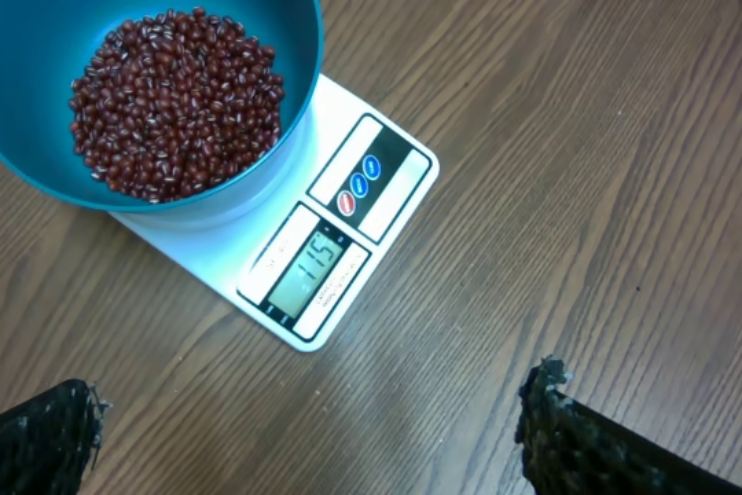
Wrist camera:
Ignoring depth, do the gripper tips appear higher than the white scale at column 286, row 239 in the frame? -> no
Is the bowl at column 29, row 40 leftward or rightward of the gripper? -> left
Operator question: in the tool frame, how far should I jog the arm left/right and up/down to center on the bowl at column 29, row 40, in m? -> 0.15 m left / 0.07 m up
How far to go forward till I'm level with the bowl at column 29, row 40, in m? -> approximately 0.18 m
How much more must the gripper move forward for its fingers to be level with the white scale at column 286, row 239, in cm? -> approximately 17 cm
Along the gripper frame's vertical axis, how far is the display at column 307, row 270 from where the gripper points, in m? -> 0.06 m down
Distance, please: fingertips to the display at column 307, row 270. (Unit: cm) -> approximately 18 cm
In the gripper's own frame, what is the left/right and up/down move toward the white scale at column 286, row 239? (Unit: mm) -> 16 mm left / 42 mm down
